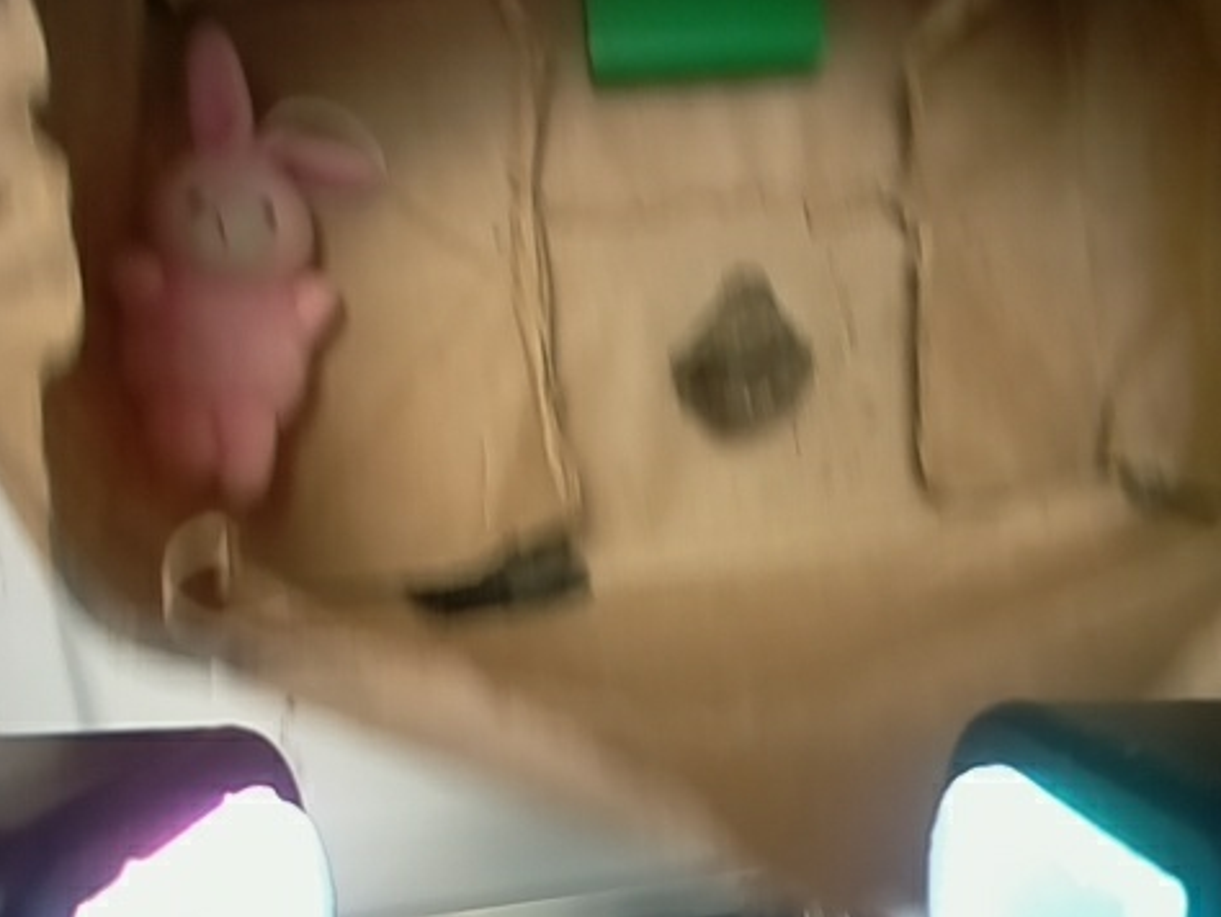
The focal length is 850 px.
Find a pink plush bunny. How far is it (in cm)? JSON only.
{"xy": [227, 305], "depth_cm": 21.3}
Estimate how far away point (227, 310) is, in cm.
21.4
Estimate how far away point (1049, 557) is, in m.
0.235
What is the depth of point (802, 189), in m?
0.243
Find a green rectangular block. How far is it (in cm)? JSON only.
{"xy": [681, 11], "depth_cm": 22.2}
